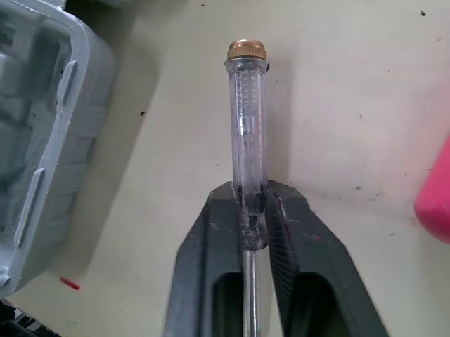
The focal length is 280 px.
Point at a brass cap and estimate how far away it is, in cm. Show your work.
Pixel: (254, 48)
Endpoints: (228, 49), (264, 49)
Size in pixels = 264 - 228 = 36 px
Physical size ≈ 1.2 cm
Depth = focal length · physical size / size in pixels = 280 · 1.2 / 36 = 9.3 cm
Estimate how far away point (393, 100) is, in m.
0.09
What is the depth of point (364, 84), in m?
0.09
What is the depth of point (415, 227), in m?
0.09
